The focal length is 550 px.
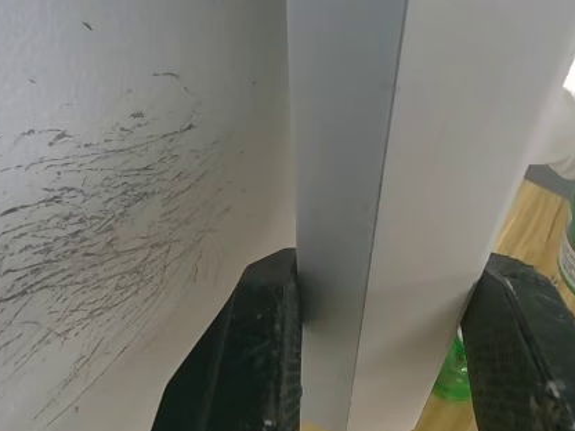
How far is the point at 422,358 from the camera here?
0.308 ft

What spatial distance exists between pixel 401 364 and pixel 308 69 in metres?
0.06

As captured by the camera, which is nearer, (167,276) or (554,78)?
(554,78)

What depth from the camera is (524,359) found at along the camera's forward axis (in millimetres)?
64

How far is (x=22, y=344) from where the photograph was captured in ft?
0.31

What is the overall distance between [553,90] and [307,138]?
0.093 feet

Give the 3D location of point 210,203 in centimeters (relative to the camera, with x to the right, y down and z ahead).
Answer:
(-1.5, -0.2, 11.2)

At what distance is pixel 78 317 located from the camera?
10.1 cm

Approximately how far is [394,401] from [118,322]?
56 millimetres

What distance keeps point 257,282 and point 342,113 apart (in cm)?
3.1

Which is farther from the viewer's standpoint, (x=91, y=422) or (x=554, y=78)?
(x=91, y=422)

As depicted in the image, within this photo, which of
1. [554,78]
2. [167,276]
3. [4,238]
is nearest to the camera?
[554,78]

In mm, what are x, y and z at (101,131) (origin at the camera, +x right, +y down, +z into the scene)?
(-28, -12, 84)

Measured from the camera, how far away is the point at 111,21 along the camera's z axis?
2.98 inches

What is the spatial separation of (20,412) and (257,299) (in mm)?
56

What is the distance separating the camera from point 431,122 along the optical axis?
0.197 ft

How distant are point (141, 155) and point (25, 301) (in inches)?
1.16

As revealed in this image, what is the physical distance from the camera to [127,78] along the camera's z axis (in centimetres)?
8.2

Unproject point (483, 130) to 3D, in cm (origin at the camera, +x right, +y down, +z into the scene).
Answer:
(2.2, -1.0, 6.1)

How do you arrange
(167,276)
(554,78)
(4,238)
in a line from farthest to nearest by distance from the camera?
(167,276) > (4,238) > (554,78)

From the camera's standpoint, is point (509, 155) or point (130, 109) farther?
point (130, 109)

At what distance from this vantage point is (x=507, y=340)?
0.07 meters

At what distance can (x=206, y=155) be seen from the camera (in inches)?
4.06
